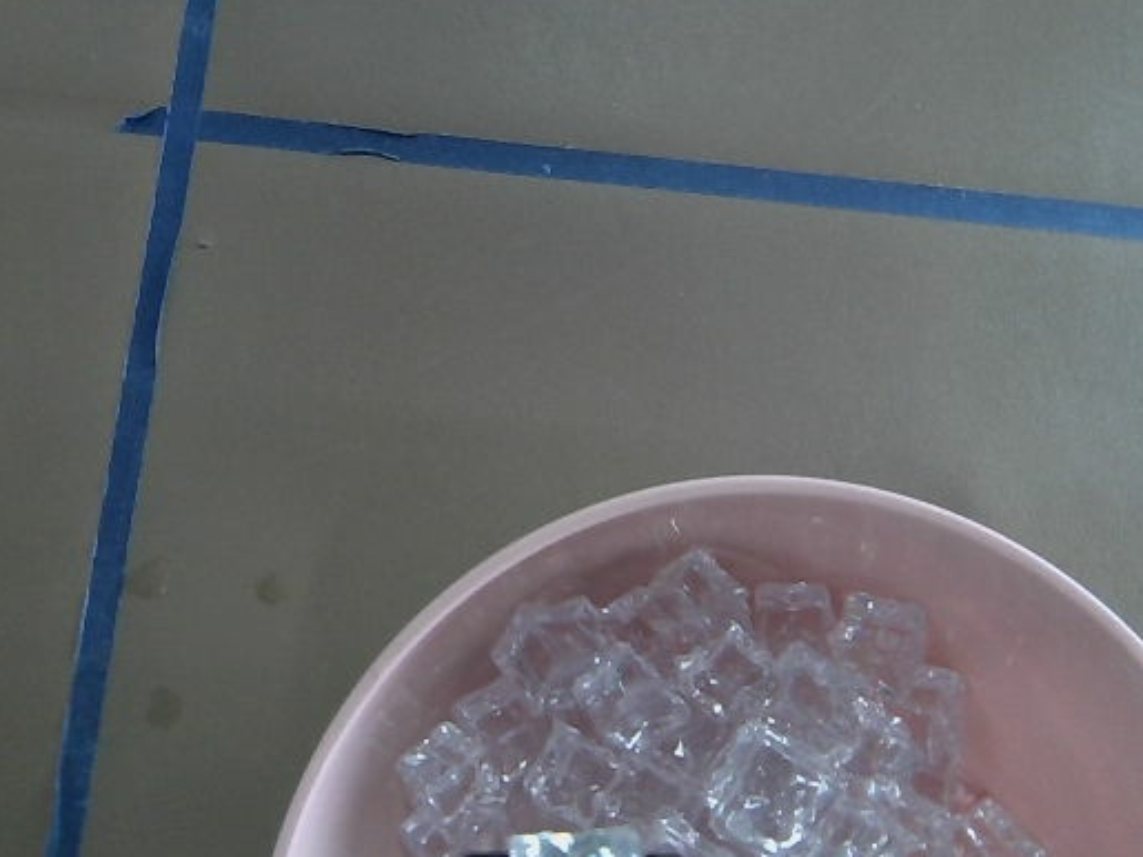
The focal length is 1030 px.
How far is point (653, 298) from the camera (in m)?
0.314
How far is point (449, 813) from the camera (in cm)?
25.7
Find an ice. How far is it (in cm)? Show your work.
Position in the image: (791, 609)
Endpoints: (755, 617), (833, 617)
Size in the image = 833 − 755 = 78 px
True size ≈ 2.0 cm
Depth = focal length × true size ÷ size in the image = 1030 × 2.0 ÷ 78 = 26.4 cm
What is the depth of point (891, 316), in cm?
31.4
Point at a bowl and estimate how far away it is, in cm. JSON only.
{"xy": [1081, 729], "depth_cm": 23.2}
